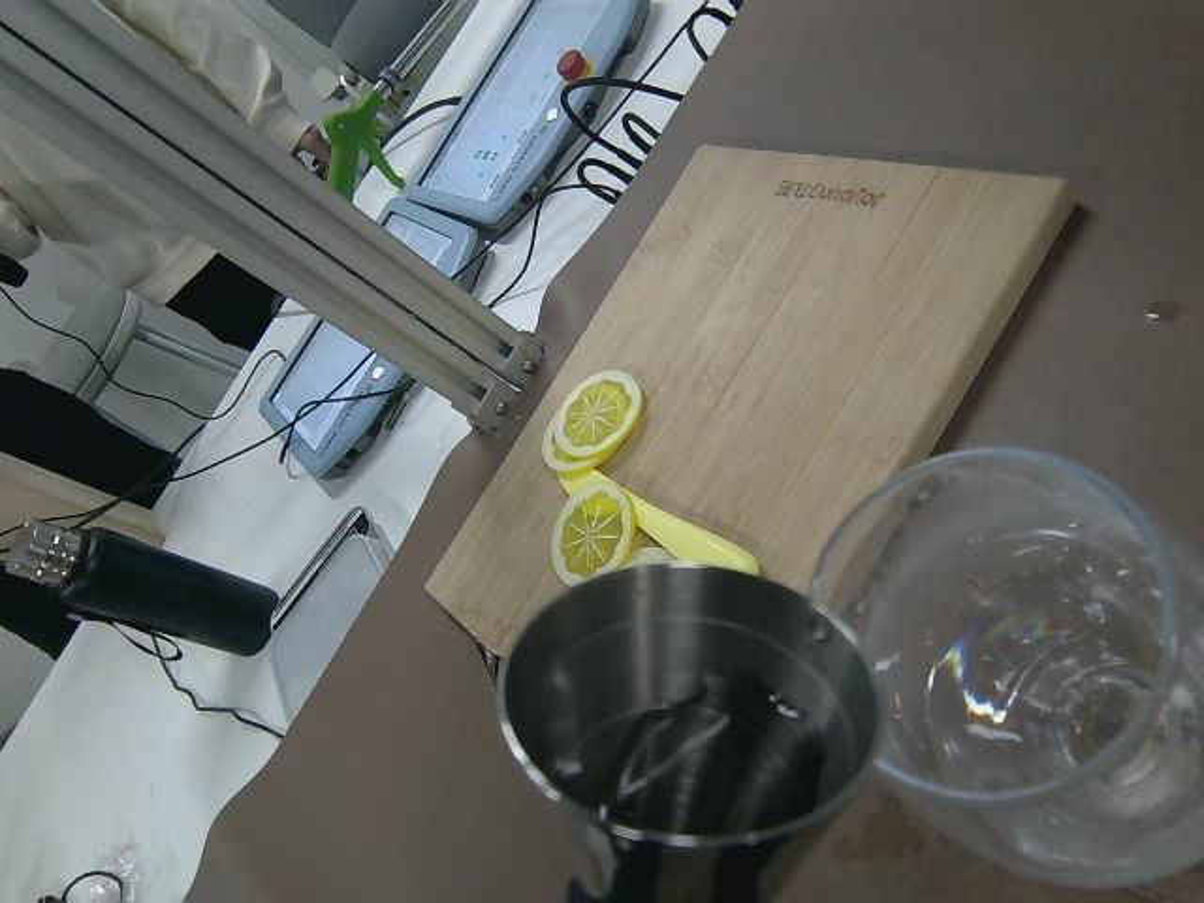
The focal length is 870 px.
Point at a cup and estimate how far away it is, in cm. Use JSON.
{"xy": [683, 704], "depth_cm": 18.4}
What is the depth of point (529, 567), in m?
0.486
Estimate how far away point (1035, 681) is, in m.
0.196
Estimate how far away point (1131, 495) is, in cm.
32.6
